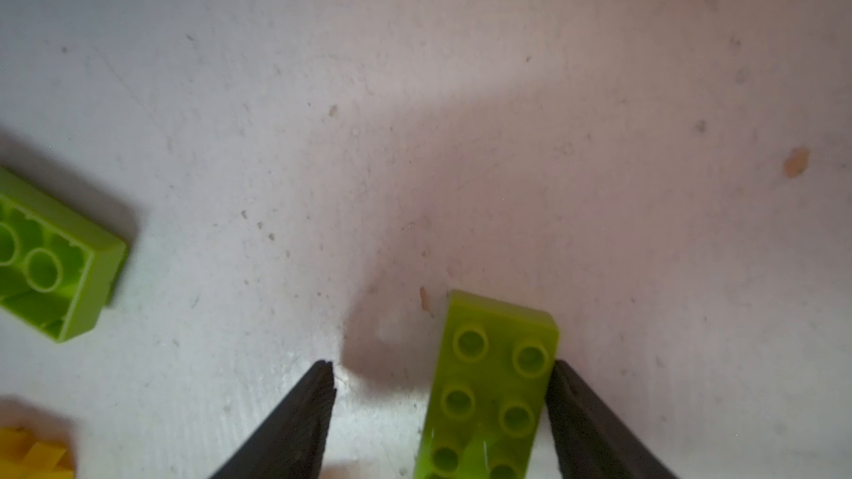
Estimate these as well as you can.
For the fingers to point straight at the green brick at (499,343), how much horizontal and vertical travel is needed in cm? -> right: 1.8 centimetres / up: 1.6 centimetres
